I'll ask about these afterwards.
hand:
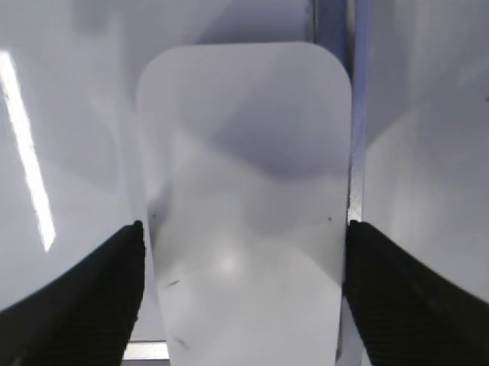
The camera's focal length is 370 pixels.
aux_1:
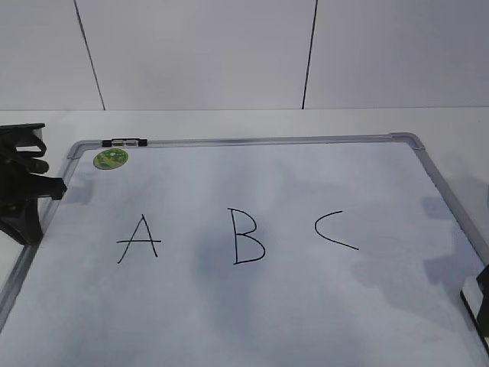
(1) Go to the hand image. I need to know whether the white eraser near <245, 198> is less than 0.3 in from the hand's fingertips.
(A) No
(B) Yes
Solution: A
